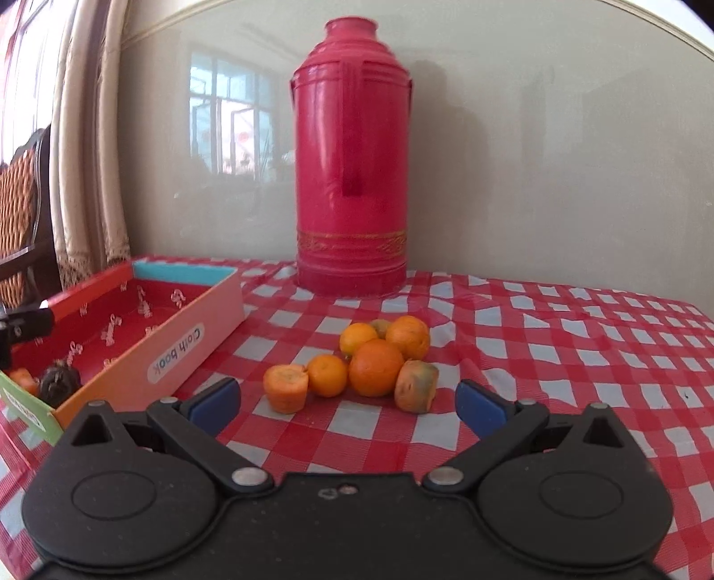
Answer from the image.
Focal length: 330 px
1. Work out how far the spot at (x=620, y=244) is from the shallow cardboard box near (x=192, y=353). If it isn't there, say 'NOT_FOUND'.
62.8 cm
2. nearer the camera? the spot at (x=141, y=250) or the spot at (x=522, y=114)
the spot at (x=522, y=114)
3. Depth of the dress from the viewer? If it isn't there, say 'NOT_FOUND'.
NOT_FOUND
4. Does this frame include the tall red thermos? (yes/no)
yes
